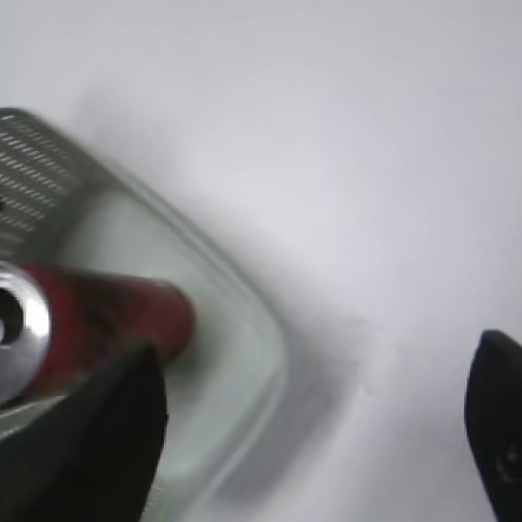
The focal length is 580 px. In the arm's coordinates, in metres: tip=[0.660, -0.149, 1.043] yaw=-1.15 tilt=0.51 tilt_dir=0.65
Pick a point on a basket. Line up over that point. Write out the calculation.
Basket: pixel (220, 342)
Where the gripper would land: (362, 327)
Error right in the picture: about -0.097 m
Error up in the picture: about -0.009 m
Picture right, in the arm's axes = (cos(yaw), sin(yaw)) = (cos(-1.15), sin(-1.15)) = (0.408, -0.913)
Picture up, in the arm's axes = (-sin(yaw), cos(yaw)) = (0.913, 0.408)
Move = error right * picture right + error up * picture up = -0.097 * (0.408, -0.913) + (-0.009) * (0.913, 0.408) = (-0.048, 0.085) m
Goal = tip + move = (0.660, -0.149) + (-0.048, 0.085) = (0.612, -0.064) m
Distance to move = sqrt((-0.048)^2 + 0.085^2) = 0.098 m
Lined up already (within 0.02 m)? 0.098 >= 0.02, so no
